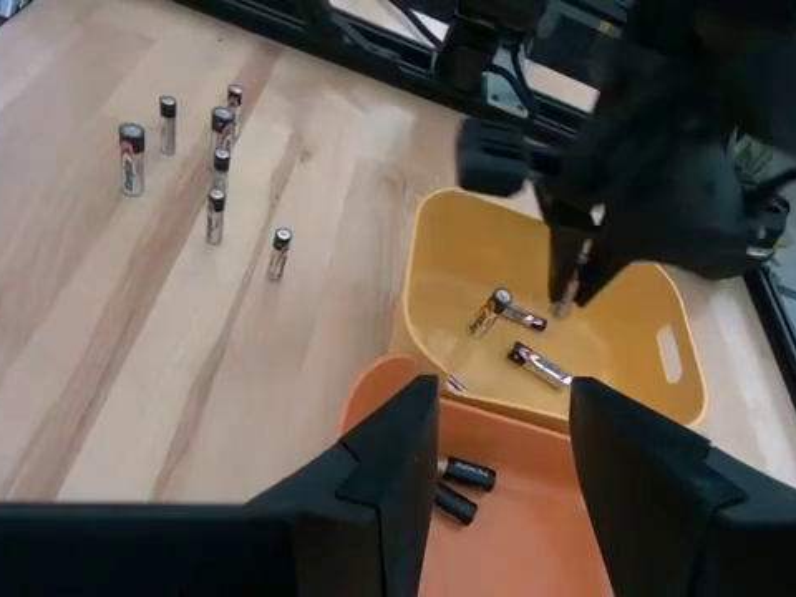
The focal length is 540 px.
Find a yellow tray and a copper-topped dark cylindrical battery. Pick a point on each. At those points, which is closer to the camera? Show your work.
Yellow tray: pixel (622, 342), depth ≈ 41.6 cm
Copper-topped dark cylindrical battery: pixel (168, 105), depth ≈ 34.9 cm
Compare the depths: 34.9 < 41.6
Closer: copper-topped dark cylindrical battery
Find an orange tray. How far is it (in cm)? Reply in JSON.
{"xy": [526, 554], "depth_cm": 30.7}
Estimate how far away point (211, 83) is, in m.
0.443
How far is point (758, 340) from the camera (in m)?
0.530
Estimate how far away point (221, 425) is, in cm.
28.8
